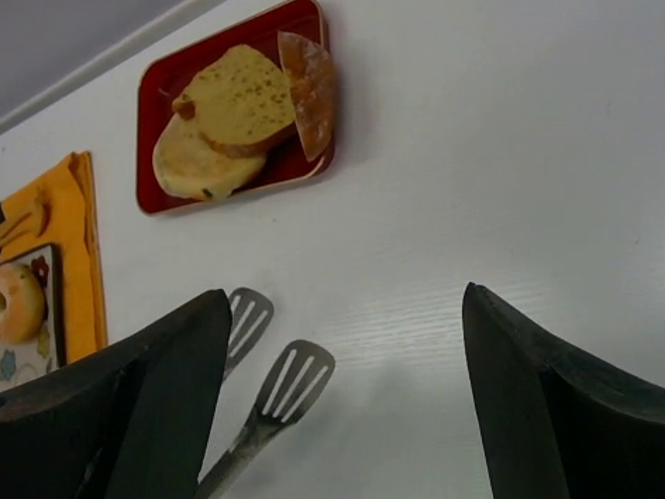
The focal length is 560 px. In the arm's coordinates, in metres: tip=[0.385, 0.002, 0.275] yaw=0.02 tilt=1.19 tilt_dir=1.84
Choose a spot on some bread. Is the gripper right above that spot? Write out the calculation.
Bread: at (238, 99)
Spot straight below the gripper: (562, 334)
Error right in the picture ≈ -0.230 m
Error up in the picture ≈ 0.198 m
Picture right, in the arm's axes = (cos(yaw), sin(yaw)) = (cos(0.02), sin(0.02)) = (1.000, 0.020)
Picture up, in the arm's axes = (-sin(yaw), cos(yaw)) = (-0.020, 1.000)
Move = error right × picture right + error up × picture up = -0.230 × (1.000, 0.020) + 0.198 × (-0.020, 1.000) = (-0.234, 0.193) m
New position = tip + move = (0.385, 0.002) + (-0.234, 0.193) = (0.151, 0.195) m
Distance to move = √((-0.234)² + 0.193²) = 0.303 m
Lined up (within 0.02 m)? 0.303 ≥ 0.02, so no
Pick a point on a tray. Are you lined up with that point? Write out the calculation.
Tray: at (300, 17)
Spot straight below the gripper: (562, 334)
Error right in the picture ≈ -0.191 m
Error up in the picture ≈ 0.279 m
Picture right, in the arm's axes = (cos(yaw), sin(yaw)) = (cos(0.02), sin(0.02)) = (1.000, 0.020)
Picture up, in the arm's axes = (-sin(yaw), cos(yaw)) = (-0.020, 1.000)
Move = error right × picture right + error up × picture up = -0.191 × (1.000, 0.020) + 0.279 × (-0.020, 1.000) = (-0.197, 0.275) m
New position = tip + move = (0.385, 0.002) + (-0.197, 0.275) = (0.188, 0.277) m
Distance to move = √((-0.197)² + 0.275²) = 0.338 m
Lined up (within 0.02 m)? 0.338 ≥ 0.02, so no
